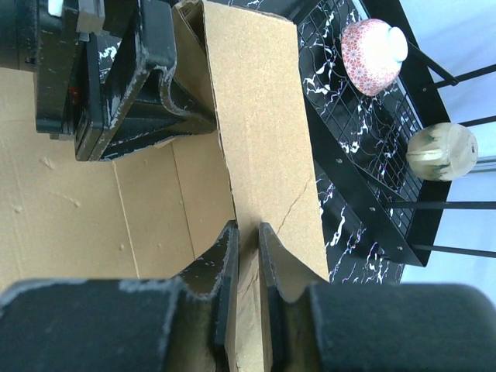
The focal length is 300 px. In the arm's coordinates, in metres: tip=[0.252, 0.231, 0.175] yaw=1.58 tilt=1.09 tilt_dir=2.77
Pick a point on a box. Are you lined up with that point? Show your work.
Box: at (135, 216)
Where the gripper would land, going straight down: (146, 225)
Error right in the image: about -0.011 m
Error up in the image: about 0.008 m
Image right, in the arm's axes = (cos(yaw), sin(yaw)) = (cos(1.58), sin(1.58)) = (-0.009, 1.000)
Image up, in the arm's axes = (-sin(yaw), cos(yaw)) = (-1.000, -0.009)
Move = error right * image right + error up * image up = -0.011 * (-0.009, 1.000) + 0.008 * (-1.000, -0.009) = (-0.008, -0.011) m
New position = tip + move = (0.252, 0.231) + (-0.008, -0.011) = (0.244, 0.220) m
Distance to move = sqrt((-0.008)^2 + (-0.011)^2) = 0.014 m
Lined up (within 0.02 m)? 0.014 < 0.02, so yes
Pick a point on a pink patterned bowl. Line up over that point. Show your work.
Pink patterned bowl: at (374, 46)
Where the gripper would land, going straight down: (146, 225)
Error right in the image: about 0.294 m
Error up in the image: about 0.247 m
Image right, in the arm's axes = (cos(yaw), sin(yaw)) = (cos(1.58), sin(1.58)) = (-0.009, 1.000)
Image up, in the arm's axes = (-sin(yaw), cos(yaw)) = (-1.000, -0.009)
Move = error right * image right + error up * image up = 0.294 * (-0.009, 1.000) + 0.247 * (-1.000, -0.009) = (-0.250, 0.292) m
New position = tip + move = (0.252, 0.231) + (-0.250, 0.292) = (0.002, 0.523) m
Distance to move = sqrt((-0.250)^2 + 0.292^2) = 0.384 m
Already lined up (within 0.02 m)? 0.384 >= 0.02, so no
